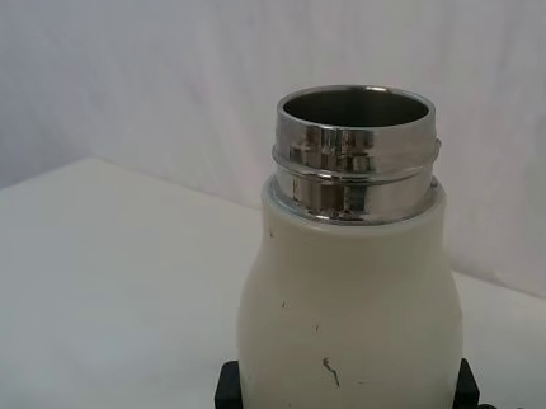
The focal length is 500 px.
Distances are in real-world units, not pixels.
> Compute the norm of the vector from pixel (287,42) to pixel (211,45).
A string stretched from pixel (287,42) to pixel (211,45) would measure 9.4cm.
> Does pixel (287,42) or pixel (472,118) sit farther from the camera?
Between pixel (287,42) and pixel (472,118), the object deeper in the scene is pixel (287,42).
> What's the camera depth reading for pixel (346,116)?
The distance from the camera to pixel (346,116) is 14.4cm.
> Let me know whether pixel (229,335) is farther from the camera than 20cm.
Yep.
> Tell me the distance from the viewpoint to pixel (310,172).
From where the picture was taken, pixel (310,172) is about 11.4cm away.
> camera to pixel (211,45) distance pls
From the lens, pixel (211,45) is about 51.3cm away.
